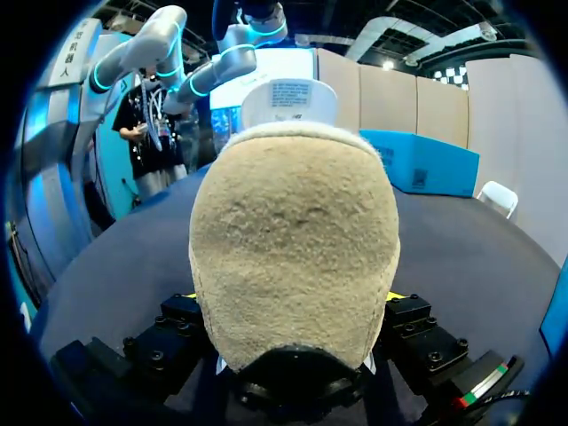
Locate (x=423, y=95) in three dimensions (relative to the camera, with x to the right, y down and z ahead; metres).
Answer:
(1.641, -1.588, 1.595)

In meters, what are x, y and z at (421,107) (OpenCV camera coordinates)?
(1.602, -1.424, 1.693)

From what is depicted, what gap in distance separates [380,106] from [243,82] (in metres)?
1.623

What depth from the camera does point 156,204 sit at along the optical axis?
1.094ft

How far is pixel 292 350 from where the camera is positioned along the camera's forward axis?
4.5cm

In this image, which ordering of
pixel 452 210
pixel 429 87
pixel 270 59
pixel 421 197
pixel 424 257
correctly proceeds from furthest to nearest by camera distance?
pixel 429 87, pixel 270 59, pixel 421 197, pixel 452 210, pixel 424 257

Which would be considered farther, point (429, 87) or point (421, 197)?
point (429, 87)

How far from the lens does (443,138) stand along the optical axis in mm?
1717

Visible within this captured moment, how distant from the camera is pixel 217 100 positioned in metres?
1.494

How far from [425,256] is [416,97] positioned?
2.604 meters

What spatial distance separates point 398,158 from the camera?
1.305ft

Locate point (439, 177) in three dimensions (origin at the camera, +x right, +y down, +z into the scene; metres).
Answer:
(0.364, -0.105, 0.365)

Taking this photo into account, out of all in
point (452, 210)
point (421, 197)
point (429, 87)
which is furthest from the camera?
point (429, 87)

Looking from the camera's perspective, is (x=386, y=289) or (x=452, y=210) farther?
(x=452, y=210)

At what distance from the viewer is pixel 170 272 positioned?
0.158 metres

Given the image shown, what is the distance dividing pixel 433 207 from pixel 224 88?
1974mm

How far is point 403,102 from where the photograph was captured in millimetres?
1753

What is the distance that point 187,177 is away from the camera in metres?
0.560

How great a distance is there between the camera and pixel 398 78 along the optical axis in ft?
5.311

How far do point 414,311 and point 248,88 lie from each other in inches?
78.81

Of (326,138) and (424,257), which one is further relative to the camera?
(424,257)

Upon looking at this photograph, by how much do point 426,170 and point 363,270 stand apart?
442mm

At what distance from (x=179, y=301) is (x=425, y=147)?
0.486m
